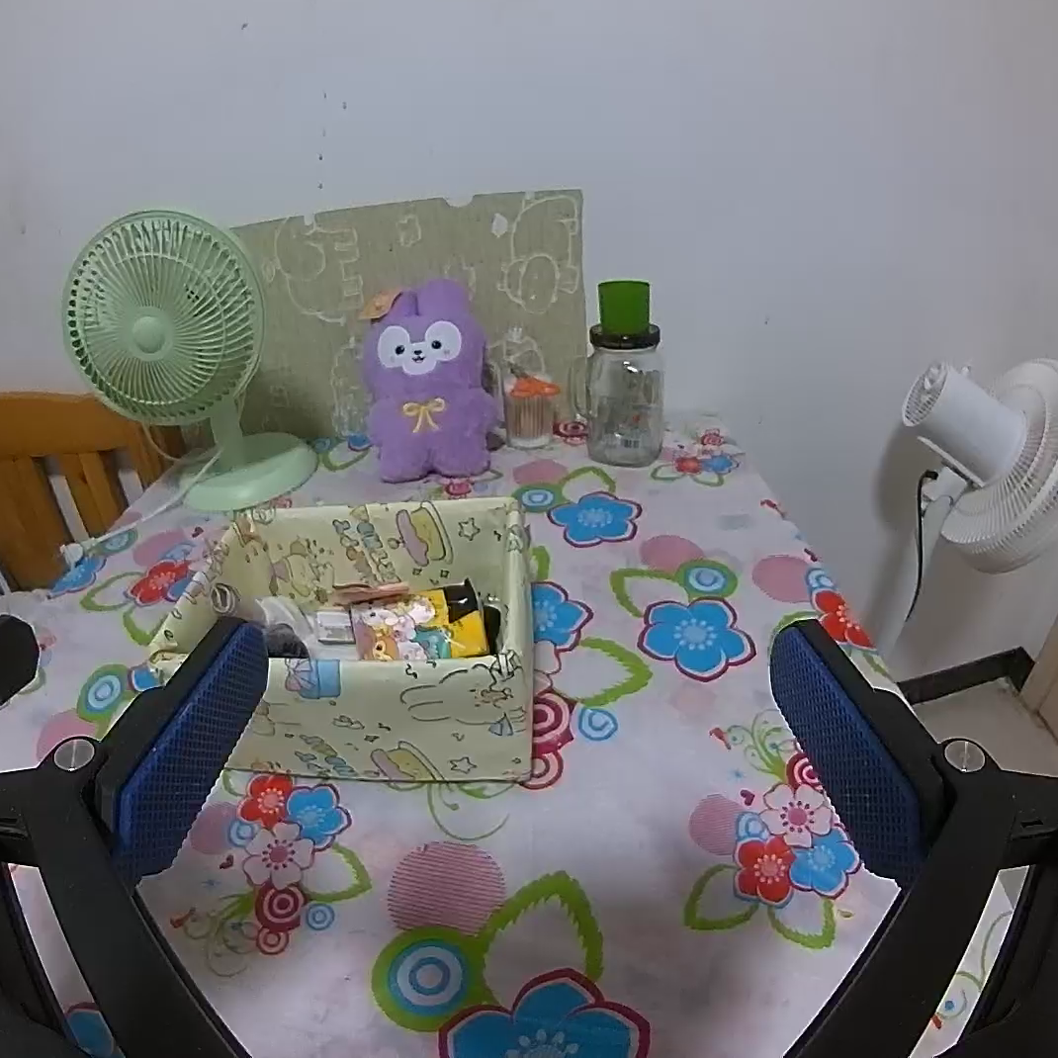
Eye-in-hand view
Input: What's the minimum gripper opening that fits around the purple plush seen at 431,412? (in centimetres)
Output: 12.3 centimetres
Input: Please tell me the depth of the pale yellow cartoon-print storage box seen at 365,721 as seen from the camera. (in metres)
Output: 0.267 metres
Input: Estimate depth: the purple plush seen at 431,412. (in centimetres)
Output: 61.5 centimetres
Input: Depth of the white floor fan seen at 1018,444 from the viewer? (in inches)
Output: 21.7 inches
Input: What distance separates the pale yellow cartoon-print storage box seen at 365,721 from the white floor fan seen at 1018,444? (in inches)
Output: 29.4 inches
